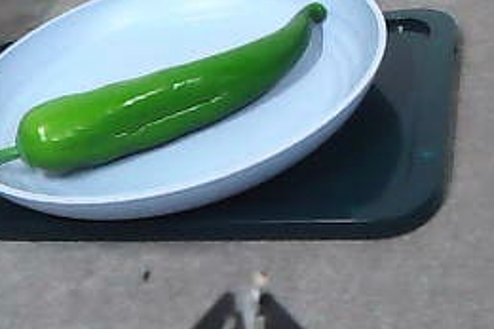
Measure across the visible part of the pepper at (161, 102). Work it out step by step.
Physical size: about 3.0 cm
Endpoints: (150, 73), (174, 137)
Apparent size = sqrt((174 - 150)^2 + (137 - 73)^2) = 68 px
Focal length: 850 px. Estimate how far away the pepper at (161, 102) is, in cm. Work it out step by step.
Distance = focal length * physical size / apparent size = 850 * 3.0 / 68 = 37.5 cm
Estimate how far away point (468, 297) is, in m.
0.279
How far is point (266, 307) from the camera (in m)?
0.123
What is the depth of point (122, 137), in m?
0.364
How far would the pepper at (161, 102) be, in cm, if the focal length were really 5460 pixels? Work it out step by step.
Distance = focal length * physical size / apparent size = 5460 * 3.0 / 68 = 240.9 cm
